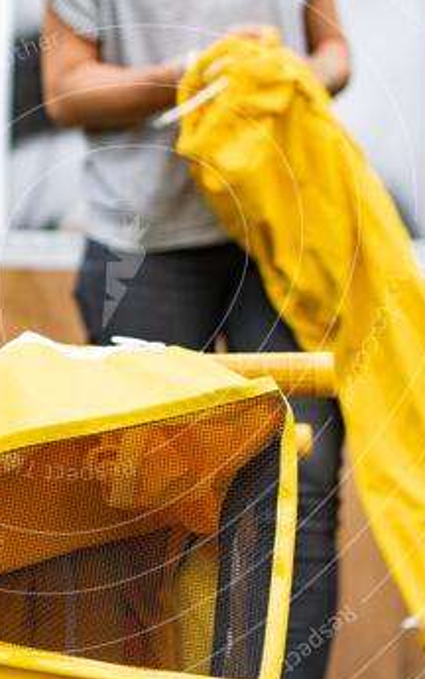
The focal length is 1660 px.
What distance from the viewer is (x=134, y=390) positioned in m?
1.35

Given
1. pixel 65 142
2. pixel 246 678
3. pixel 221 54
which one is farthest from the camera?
pixel 65 142

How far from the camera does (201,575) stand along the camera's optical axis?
141 centimetres

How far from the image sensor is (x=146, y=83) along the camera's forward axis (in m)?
2.27

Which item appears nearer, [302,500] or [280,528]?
[280,528]

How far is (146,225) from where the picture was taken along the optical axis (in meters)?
2.37

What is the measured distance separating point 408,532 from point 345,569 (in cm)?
142

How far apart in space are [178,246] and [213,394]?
1.04m

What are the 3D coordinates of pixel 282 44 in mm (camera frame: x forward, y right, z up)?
(2439, 102, 434)

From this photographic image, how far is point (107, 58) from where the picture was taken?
95.8 inches

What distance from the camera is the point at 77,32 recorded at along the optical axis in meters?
2.38

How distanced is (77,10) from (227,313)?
1.61ft

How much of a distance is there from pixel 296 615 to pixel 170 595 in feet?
2.92

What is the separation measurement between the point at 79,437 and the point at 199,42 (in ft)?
4.13

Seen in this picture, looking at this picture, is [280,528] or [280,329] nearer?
[280,528]

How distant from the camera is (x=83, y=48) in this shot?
2379 mm

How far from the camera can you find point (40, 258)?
12.4 feet

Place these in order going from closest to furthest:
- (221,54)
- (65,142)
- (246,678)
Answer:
(246,678)
(221,54)
(65,142)

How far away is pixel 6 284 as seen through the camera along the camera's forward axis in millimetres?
3759

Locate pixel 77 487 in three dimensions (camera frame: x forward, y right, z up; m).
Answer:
(1.36, -0.11, -0.12)

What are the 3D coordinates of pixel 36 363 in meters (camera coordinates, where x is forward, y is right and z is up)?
(1.39, -0.15, -0.02)

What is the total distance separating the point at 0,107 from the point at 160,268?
1.72m

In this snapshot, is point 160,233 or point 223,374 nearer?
point 223,374
